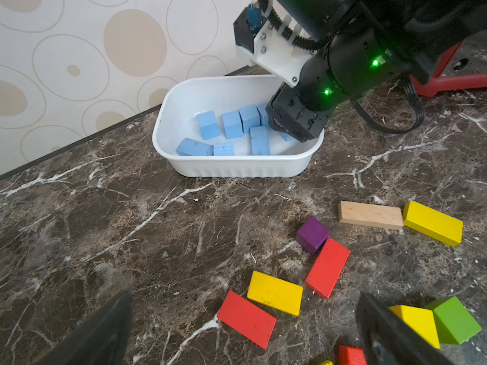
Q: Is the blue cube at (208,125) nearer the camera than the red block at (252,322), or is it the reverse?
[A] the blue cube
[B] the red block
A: B
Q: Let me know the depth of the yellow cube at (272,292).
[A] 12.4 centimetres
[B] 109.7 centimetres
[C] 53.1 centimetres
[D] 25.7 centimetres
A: D
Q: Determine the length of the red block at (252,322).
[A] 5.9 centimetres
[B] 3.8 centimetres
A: A
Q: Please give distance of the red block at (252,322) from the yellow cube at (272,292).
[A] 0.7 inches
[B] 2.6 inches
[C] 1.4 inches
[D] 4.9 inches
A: C
